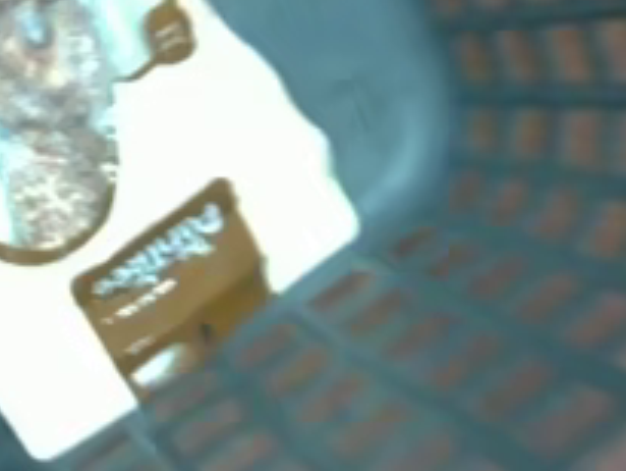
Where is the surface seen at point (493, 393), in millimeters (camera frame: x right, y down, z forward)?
(49, 45, 311)

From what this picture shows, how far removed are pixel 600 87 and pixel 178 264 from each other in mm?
152

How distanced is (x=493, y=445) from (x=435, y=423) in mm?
20

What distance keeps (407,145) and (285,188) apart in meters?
0.054

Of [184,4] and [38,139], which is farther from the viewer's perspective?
[184,4]

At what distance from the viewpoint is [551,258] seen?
34.7cm

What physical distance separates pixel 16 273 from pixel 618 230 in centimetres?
19.5

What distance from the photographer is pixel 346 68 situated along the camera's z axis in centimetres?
39.5

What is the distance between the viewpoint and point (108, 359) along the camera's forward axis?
1.179 ft

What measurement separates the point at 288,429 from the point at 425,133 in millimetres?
140

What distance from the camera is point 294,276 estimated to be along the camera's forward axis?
391 mm

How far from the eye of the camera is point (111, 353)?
359 millimetres

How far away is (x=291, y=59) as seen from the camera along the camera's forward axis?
0.384m

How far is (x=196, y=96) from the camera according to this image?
366mm

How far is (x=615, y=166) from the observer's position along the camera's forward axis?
13.74 inches

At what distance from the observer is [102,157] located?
13.69 inches

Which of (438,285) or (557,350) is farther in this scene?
(438,285)

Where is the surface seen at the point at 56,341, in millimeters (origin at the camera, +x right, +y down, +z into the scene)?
(-92, 38, 351)

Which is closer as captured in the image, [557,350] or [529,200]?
[557,350]

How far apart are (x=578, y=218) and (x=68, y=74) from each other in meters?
0.175

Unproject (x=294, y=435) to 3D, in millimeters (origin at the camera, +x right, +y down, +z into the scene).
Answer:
(-7, 63, 326)
